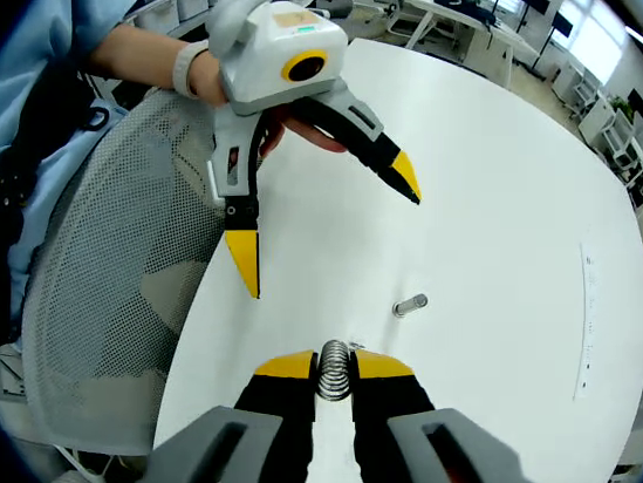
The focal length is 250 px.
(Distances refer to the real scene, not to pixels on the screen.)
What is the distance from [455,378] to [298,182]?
29.8 cm

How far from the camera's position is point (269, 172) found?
30.9cm

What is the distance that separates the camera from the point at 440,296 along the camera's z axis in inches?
9.80

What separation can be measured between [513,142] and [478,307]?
36.3cm

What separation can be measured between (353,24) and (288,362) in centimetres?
223.3

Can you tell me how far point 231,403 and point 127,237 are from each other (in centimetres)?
21.0

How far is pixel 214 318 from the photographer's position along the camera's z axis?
0.238m

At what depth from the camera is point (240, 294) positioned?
0.816 ft

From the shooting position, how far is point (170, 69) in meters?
0.156

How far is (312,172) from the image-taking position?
0.309m

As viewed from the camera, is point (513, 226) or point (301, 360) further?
point (513, 226)

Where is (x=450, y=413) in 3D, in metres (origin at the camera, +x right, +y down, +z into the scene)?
(0.036, 0.049, 0.051)

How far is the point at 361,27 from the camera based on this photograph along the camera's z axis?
1375 millimetres

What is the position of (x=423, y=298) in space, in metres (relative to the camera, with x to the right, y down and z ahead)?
(0.084, 0.048, 0.190)

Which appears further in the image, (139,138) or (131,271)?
(131,271)

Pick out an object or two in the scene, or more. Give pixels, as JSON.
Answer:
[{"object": "mesh chair", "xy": [109, 287]}]

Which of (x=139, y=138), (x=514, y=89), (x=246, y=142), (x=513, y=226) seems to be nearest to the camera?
(x=246, y=142)

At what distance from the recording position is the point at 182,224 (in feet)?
0.906
